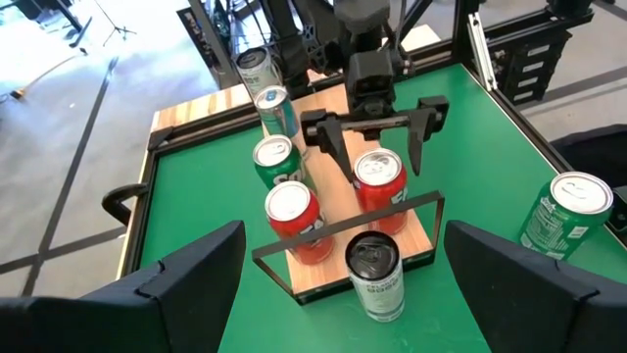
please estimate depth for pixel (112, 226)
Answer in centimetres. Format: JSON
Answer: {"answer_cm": 168}
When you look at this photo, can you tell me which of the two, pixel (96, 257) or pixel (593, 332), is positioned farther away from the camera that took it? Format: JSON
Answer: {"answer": "pixel (96, 257)"}
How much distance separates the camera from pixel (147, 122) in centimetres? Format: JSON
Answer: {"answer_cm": 225}
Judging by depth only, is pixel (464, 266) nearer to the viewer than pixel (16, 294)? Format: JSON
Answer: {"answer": true}
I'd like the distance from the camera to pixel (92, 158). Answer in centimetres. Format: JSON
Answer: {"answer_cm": 211}
